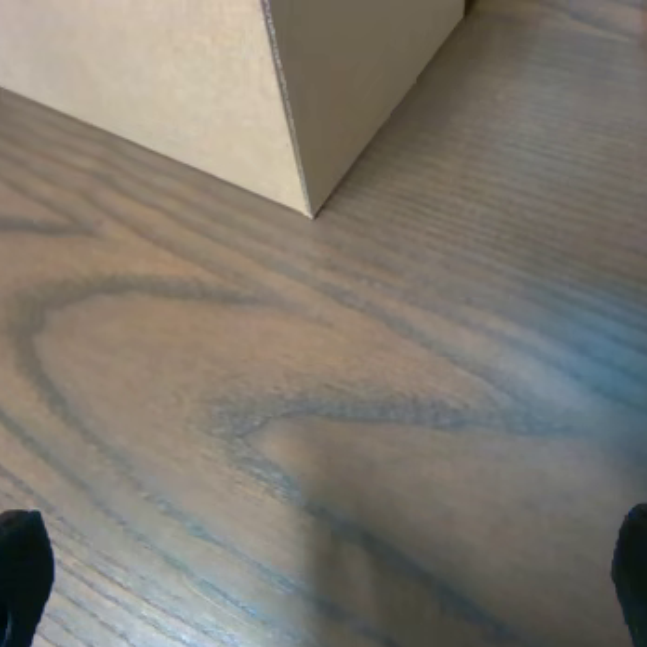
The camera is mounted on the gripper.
To bring the tool in line with the box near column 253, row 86, nudge it left.
The fingertips would draw even with the box after a forward move of 134 millimetres.
As shown by the wrist cam, the gripper reaches the box in aim by moving up.
